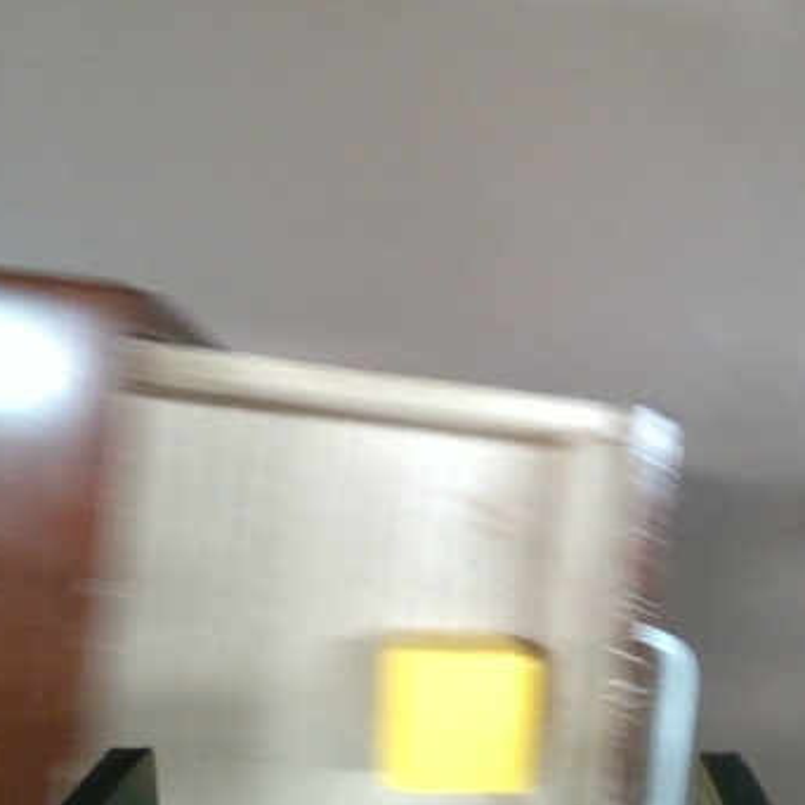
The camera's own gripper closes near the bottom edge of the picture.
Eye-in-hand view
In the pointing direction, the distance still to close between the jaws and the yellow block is 162 mm.
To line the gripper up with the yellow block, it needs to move 1 mm to the right.
